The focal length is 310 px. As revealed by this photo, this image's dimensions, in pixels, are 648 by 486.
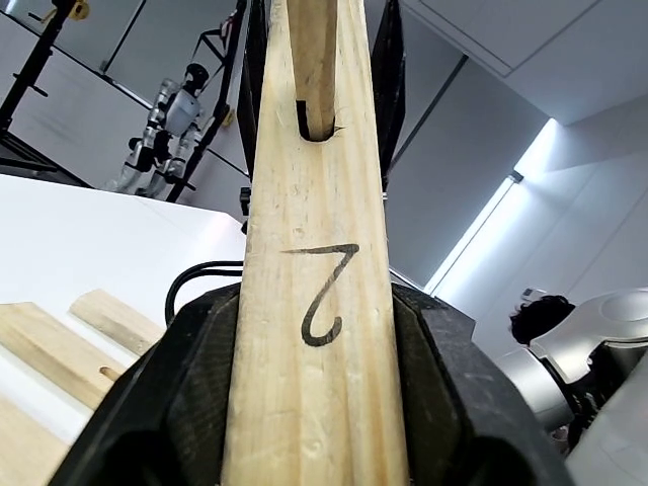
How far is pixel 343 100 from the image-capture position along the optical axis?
0.106 m

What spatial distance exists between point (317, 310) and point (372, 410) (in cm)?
2.6

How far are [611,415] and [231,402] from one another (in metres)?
0.245

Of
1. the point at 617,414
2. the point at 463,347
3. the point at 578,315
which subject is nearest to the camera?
the point at 463,347

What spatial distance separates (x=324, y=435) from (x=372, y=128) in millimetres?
91

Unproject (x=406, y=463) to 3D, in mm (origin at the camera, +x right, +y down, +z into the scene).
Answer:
(17, 42, 65)

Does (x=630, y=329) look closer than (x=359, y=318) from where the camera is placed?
No

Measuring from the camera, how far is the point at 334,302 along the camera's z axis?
3.12 inches

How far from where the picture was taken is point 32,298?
0.981ft

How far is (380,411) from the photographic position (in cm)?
6.8

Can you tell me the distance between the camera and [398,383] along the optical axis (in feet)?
0.231

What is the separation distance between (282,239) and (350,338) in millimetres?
34

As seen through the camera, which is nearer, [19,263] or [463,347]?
[463,347]

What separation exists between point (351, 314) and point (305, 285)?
15mm

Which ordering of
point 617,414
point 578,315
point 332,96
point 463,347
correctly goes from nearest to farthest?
point 463,347 → point 332,96 → point 617,414 → point 578,315

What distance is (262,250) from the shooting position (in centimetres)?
8.6

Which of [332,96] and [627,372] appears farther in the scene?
[627,372]

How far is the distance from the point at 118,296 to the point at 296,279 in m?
0.390

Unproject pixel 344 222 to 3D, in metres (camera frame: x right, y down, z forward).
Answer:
(0.006, -0.013, 0.090)

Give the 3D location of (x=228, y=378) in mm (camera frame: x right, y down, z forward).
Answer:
(-22, 26, 72)

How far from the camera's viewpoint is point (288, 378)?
0.232ft

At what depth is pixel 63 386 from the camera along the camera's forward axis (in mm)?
235

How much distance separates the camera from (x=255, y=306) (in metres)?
0.079
